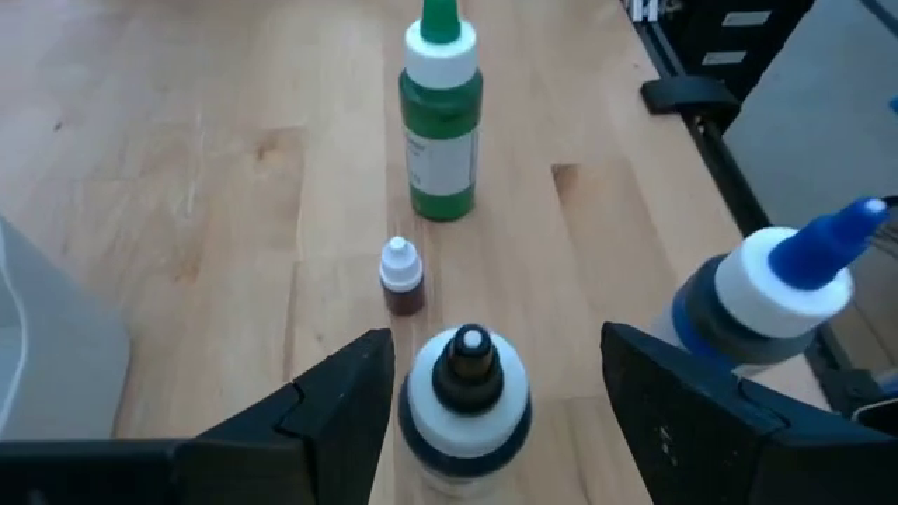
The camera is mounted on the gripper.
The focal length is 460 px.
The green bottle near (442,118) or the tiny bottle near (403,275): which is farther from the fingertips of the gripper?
The green bottle.

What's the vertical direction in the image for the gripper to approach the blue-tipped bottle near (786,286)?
Up.

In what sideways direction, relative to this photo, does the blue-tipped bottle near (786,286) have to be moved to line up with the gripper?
Left.

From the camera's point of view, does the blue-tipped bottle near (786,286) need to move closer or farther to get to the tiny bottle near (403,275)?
Farther.

